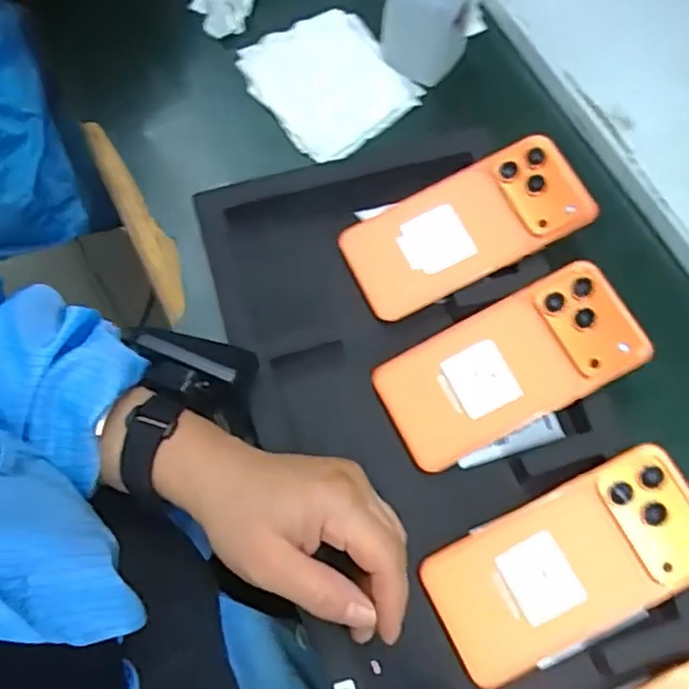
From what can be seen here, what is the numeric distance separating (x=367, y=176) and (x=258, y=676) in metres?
0.372

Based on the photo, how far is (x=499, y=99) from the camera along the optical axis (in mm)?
506

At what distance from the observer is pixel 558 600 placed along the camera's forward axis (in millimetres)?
381

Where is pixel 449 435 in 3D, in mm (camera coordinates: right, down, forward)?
(66, 57, 420)

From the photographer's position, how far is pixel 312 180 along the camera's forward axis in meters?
0.474

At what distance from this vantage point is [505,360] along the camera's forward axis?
0.423 m

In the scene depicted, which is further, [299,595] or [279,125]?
[279,125]

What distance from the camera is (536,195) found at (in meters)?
0.456

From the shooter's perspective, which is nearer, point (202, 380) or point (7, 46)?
point (202, 380)

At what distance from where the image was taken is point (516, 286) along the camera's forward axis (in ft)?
1.455

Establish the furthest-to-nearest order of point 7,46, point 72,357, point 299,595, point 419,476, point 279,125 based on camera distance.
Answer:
point 7,46
point 279,125
point 419,476
point 72,357
point 299,595

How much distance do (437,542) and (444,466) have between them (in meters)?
0.046

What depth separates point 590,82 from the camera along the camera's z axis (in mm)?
528

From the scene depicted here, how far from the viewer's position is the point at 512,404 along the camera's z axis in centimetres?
41.6

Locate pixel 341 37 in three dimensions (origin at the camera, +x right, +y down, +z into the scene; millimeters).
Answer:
(-2, -249, 541)

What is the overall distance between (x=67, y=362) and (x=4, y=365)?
0.031 metres

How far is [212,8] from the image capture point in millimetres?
546

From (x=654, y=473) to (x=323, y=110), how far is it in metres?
0.351

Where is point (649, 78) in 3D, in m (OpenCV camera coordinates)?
(0.242, -0.211, 0.529)

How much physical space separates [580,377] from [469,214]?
13.2 cm

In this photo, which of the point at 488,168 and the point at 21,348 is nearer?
the point at 21,348

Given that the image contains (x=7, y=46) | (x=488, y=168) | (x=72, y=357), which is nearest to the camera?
(x=72, y=357)

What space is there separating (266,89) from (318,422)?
274 mm
